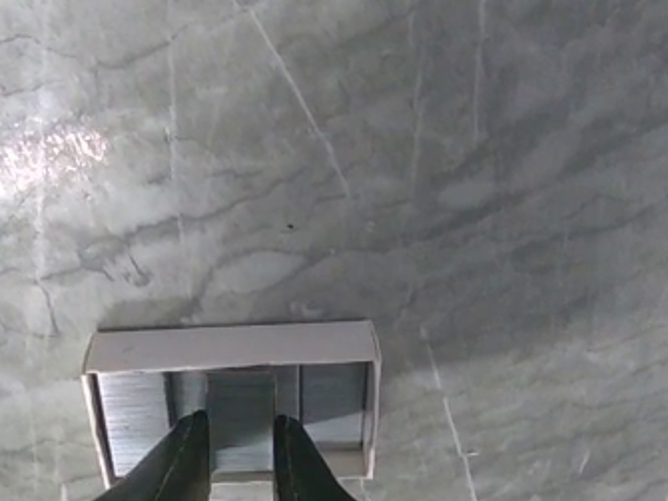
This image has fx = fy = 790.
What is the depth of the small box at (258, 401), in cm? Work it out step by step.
True size ≈ 5.5 cm
Edges: (89, 406), (378, 399)
Apparent size = √((378 − 89)² + (406 − 399)²) = 289 px
Distance from the camera = focal length × true size / apparent size = 790 × 5.5 / 289 = 15.0 cm
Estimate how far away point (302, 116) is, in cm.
12.9
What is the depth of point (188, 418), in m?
0.14
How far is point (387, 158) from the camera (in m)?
0.13
